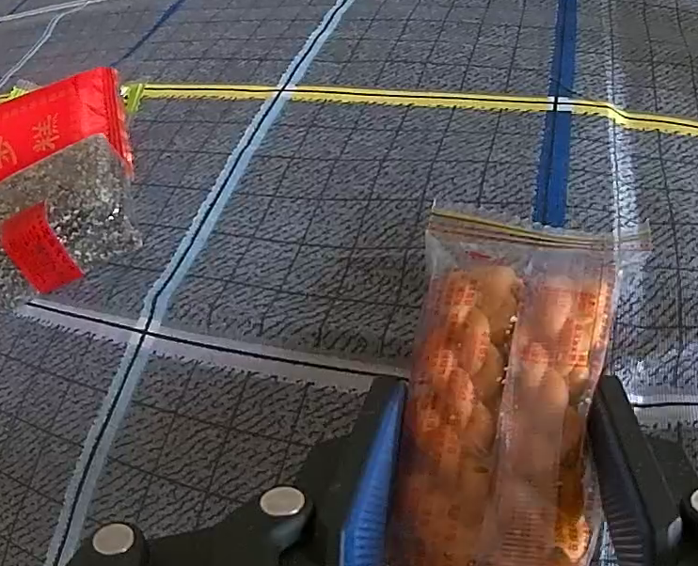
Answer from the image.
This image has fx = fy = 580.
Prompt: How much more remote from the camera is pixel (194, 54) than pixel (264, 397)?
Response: The gap is 4.3 inches.

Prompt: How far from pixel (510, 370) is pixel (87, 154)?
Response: Just about 5.7 inches.

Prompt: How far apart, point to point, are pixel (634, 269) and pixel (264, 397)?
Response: Straight line: 3.9 inches.

